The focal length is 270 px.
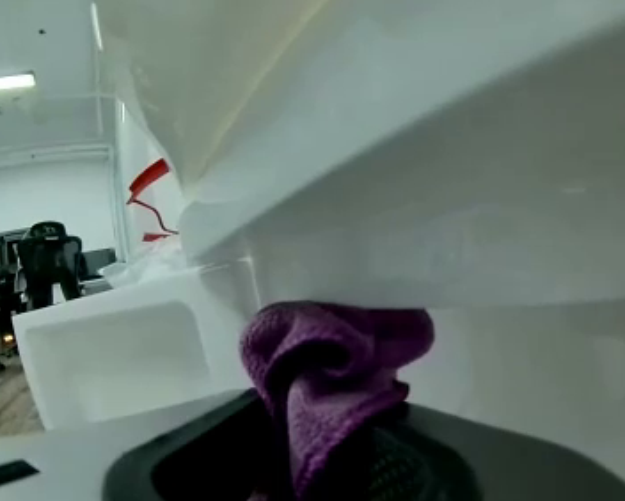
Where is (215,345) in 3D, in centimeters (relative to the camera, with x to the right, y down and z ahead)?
(-5.2, 5.1, 13.4)

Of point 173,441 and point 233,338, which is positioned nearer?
point 173,441

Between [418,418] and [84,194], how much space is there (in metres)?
4.74

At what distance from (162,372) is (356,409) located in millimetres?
179

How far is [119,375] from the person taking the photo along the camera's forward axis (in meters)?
0.19

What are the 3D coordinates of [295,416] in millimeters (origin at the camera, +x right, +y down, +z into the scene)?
(-5, 51, 75)

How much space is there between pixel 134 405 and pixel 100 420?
0.07 m

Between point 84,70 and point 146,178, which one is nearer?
point 146,178

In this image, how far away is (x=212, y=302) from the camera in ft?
0.44

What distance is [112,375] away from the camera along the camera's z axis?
0.636ft

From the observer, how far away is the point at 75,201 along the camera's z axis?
312.3 cm

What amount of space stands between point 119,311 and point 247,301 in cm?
9.4

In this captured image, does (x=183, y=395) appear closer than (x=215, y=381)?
No

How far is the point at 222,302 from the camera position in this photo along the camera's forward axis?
132 millimetres

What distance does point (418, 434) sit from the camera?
0.186 ft

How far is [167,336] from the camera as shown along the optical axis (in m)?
0.18

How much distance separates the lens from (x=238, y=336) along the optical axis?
5.14 inches
